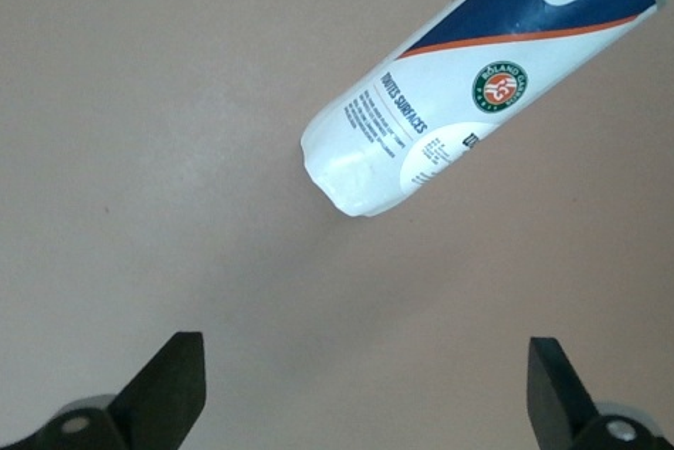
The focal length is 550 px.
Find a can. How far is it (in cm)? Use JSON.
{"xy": [480, 80], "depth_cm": 28.5}
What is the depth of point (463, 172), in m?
0.38
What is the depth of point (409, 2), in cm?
34.3
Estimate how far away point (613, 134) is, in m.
0.36
